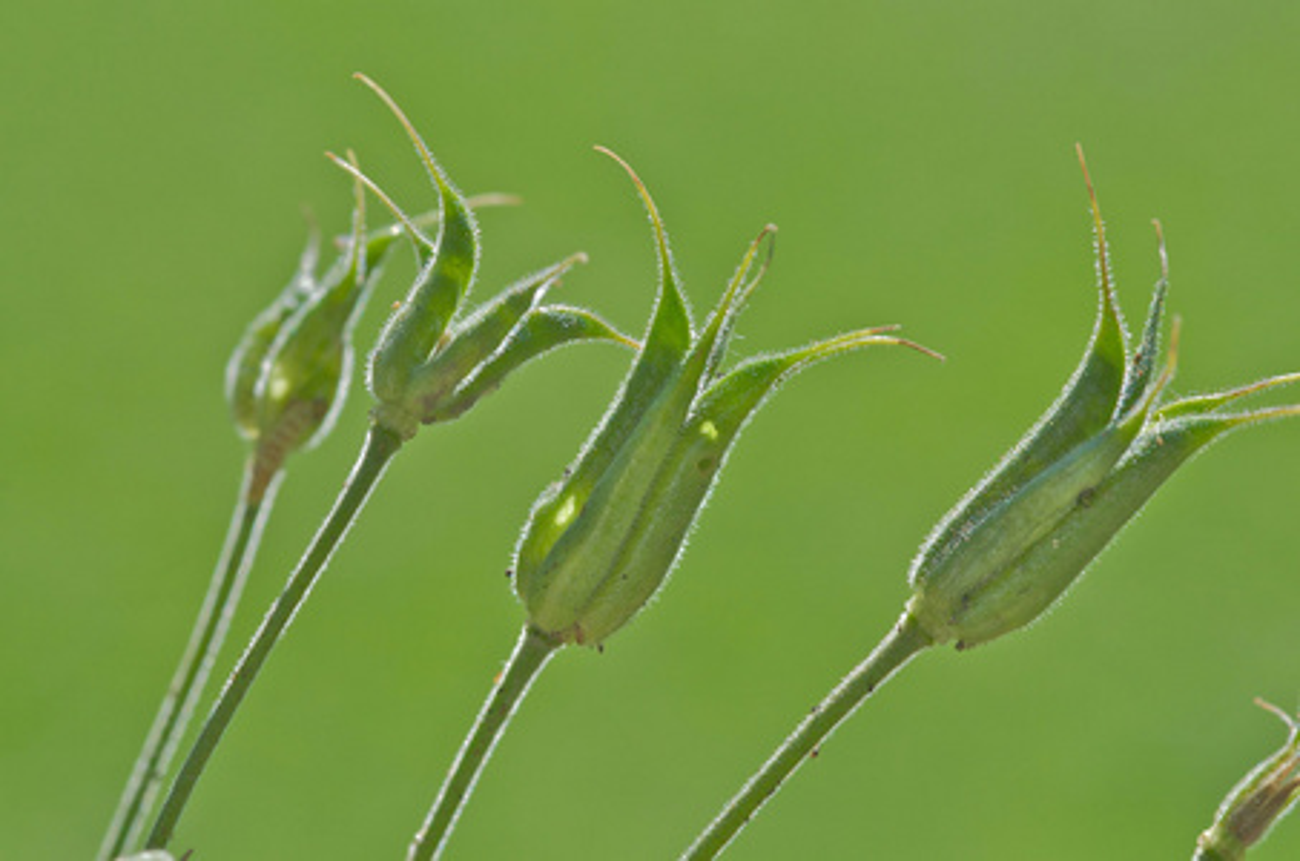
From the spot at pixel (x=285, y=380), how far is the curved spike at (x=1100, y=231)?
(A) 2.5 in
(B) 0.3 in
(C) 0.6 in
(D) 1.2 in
A
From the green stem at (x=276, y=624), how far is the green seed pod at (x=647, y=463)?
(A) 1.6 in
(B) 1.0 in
B
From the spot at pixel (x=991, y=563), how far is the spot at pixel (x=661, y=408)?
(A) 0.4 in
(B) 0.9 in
B
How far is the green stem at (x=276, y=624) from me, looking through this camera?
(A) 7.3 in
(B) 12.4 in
A
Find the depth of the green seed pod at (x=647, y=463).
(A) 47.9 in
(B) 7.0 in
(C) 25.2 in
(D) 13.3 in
B
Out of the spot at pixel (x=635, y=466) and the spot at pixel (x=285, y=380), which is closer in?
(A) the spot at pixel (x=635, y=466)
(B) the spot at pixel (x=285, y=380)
A
